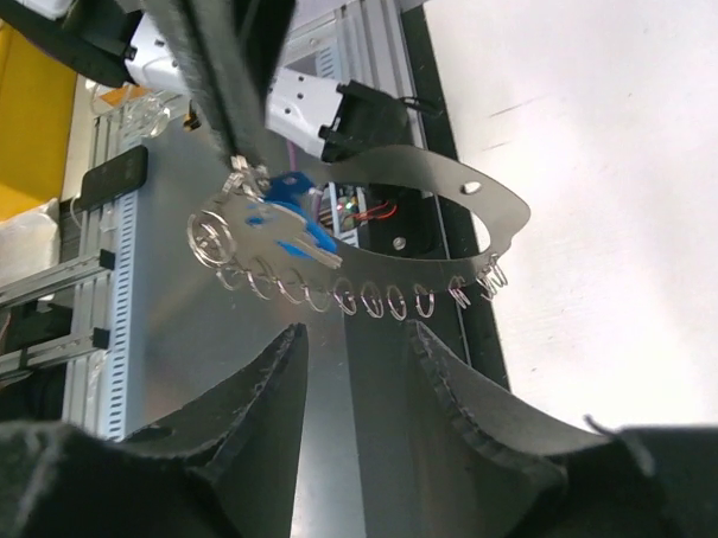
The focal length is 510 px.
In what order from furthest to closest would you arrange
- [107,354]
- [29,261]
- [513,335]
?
1. [29,261]
2. [107,354]
3. [513,335]

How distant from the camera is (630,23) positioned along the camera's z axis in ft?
1.782

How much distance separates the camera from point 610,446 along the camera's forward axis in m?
0.035

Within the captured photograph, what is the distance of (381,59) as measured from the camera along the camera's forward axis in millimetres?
677

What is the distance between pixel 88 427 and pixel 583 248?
0.672 m

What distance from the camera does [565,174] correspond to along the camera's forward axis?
523 mm

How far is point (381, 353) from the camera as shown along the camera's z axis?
21.60 inches

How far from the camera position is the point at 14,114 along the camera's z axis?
212.3 centimetres

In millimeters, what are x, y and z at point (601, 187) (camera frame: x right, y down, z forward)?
(239, -80, 504)

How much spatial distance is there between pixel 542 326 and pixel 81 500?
49.5 centimetres

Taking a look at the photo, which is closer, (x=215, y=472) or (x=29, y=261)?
(x=215, y=472)

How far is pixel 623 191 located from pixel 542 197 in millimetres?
75

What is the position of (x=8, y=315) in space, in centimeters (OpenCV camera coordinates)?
(-59.0, 7.9, 85.7)

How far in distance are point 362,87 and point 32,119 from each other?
2252 millimetres

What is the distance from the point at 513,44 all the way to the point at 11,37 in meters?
2.410

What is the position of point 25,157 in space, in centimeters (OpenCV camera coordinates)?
(-140.5, -47.2, 214.2)

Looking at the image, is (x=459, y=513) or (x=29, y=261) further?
(x=29, y=261)

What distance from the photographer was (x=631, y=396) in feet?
1.440

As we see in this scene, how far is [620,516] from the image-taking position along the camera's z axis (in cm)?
3.3

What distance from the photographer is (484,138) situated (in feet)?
1.887

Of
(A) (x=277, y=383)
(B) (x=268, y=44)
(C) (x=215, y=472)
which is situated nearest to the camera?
(C) (x=215, y=472)

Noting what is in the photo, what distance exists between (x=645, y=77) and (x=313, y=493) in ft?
1.803

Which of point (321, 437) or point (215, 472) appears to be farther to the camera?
point (321, 437)
